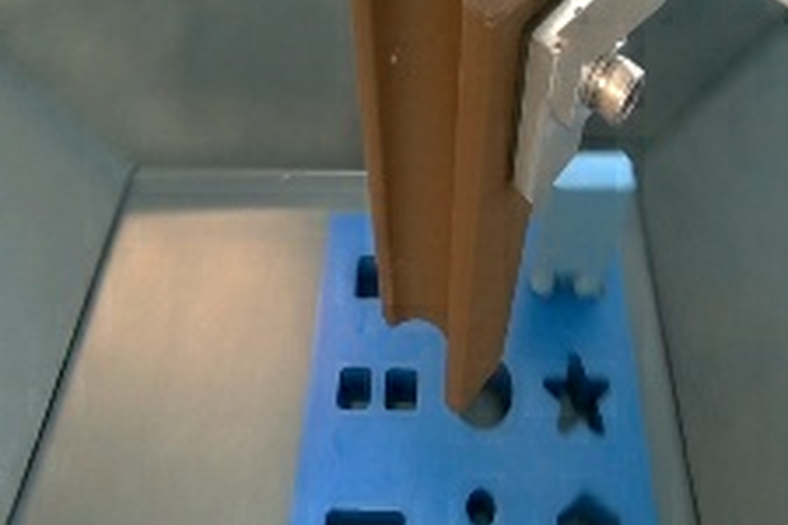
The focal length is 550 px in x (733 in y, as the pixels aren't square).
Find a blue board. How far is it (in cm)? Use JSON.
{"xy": [411, 516], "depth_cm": 34.1}
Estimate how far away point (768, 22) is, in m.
0.436
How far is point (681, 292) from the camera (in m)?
0.439
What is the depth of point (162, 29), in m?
0.436
